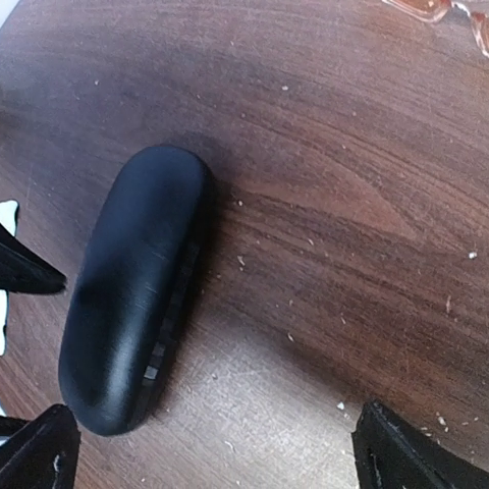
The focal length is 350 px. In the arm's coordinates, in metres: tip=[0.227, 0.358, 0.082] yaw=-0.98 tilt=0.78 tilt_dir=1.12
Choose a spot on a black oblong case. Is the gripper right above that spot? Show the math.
Black oblong case: pixel (133, 290)
Where the gripper would land: (281, 387)
Gap right in the image ≈ -0.058 m
Gap up in the image ≈ 0.047 m
Image right, in the arm's axes = (cos(yaw), sin(yaw)) = (cos(-0.98), sin(-0.98)) = (0.557, -0.830)
Image up, in the arm's axes = (-sin(yaw), cos(yaw)) = (0.830, 0.557)
Move = gap right × image right + gap up × image up = -0.058 × (0.557, -0.830) + 0.047 × (0.830, 0.557) = (0.007, 0.074) m
Target = tip + move = (0.227, 0.358) + (0.007, 0.074) = (0.234, 0.432) m
Length of the move = √(0.007² + 0.074²) = 0.074 m
Lined up (within 0.02 m)? 0.074 ≥ 0.02, so no
